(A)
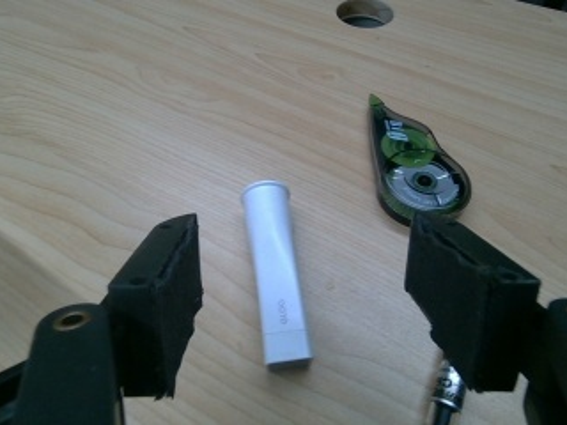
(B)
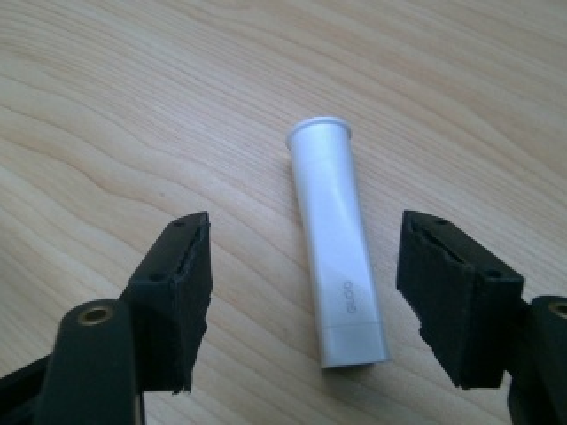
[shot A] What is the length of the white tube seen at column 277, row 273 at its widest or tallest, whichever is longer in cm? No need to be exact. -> I make the white tube seen at column 277, row 273 about 9 cm.
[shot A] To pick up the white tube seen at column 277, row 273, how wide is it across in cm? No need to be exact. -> roughly 2 cm
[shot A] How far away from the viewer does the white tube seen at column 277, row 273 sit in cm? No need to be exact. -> Close to 17 cm.
